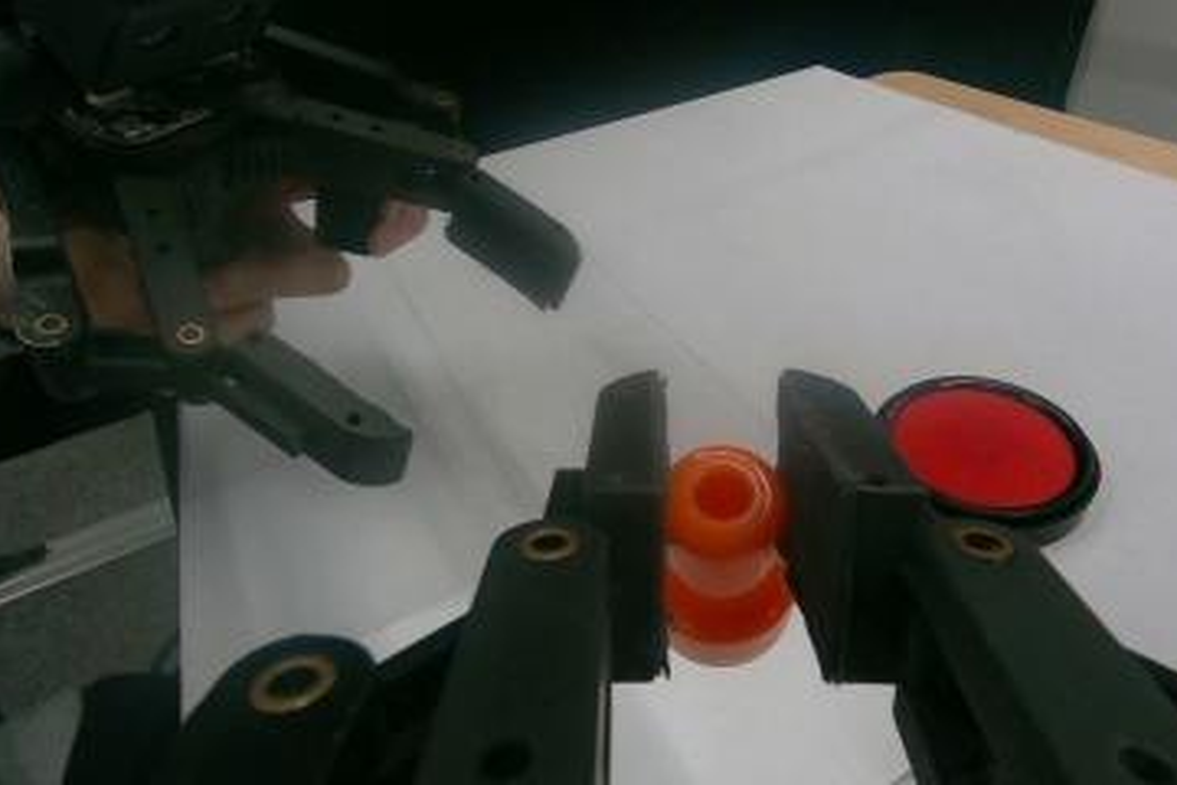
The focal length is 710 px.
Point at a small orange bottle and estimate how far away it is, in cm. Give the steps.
Pixel: (730, 600)
Edges: (730, 446), (730, 662)
Apparent size = 662 - 446 = 216 px
True size ≈ 3.0 cm
Depth = focal length × true size / apparent size = 710 × 3.0 / 216 = 9.9 cm
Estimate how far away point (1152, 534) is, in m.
0.213
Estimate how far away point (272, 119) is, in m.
0.176
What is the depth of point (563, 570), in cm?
6.6
